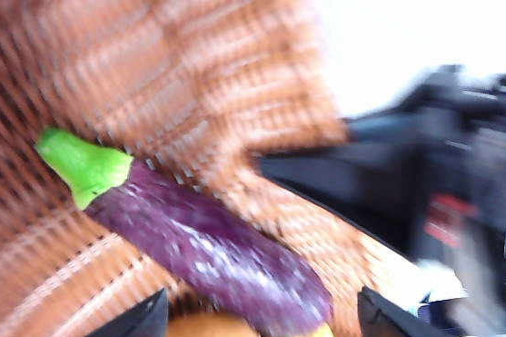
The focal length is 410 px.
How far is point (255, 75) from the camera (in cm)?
19.1
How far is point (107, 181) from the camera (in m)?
0.161
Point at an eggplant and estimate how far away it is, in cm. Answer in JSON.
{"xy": [251, 276], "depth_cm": 19.8}
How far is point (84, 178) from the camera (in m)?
0.158
